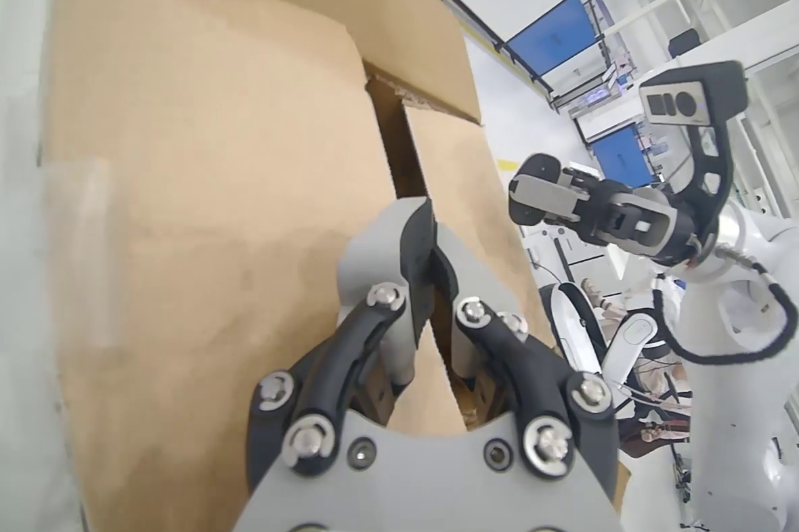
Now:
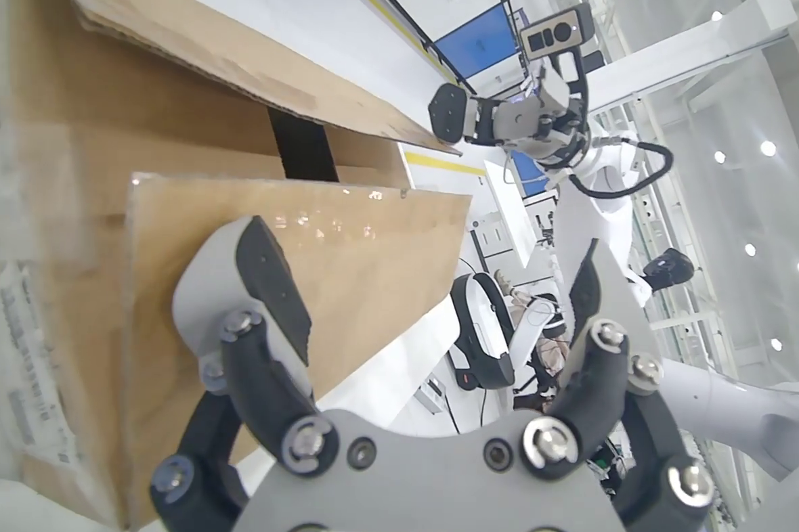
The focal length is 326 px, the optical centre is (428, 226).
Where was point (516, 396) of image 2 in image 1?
hidden
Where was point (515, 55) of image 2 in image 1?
[595, 45]
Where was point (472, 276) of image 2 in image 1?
[557, 286]
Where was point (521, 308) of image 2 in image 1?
[615, 322]
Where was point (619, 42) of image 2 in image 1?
[715, 17]
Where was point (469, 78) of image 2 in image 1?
[544, 75]
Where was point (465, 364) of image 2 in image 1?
hidden
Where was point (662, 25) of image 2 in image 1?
out of view
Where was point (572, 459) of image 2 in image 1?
on the gripper
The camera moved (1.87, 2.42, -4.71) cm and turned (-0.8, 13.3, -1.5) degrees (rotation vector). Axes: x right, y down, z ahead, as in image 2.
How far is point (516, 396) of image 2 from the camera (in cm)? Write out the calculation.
Match in image 1: hidden, so can't triangulate
Depth by eye ≈ 254.9 cm
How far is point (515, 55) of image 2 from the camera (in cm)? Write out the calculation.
Match in image 1: (595, 45)
Lens distortion: small
With the camera's turn undone = (595, 45) rotated by (0.8, -13.3, 1.5) degrees = (513, 58)
Parallax in y = 58 - 55 = 3 px, too small to triangulate
Depth by eye ≈ 466.9 cm
